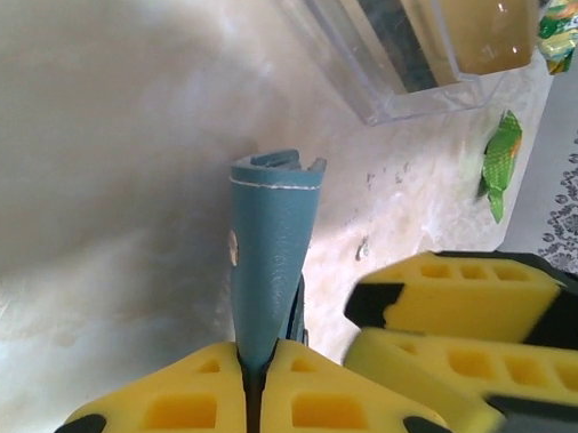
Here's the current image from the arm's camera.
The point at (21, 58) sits 3.3 inches from the camera.
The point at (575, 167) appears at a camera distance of 25.9 inches.
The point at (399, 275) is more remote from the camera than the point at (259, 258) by 2.9 inches.
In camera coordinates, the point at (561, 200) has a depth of 26.6 inches.
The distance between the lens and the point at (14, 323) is 3.9 inches.
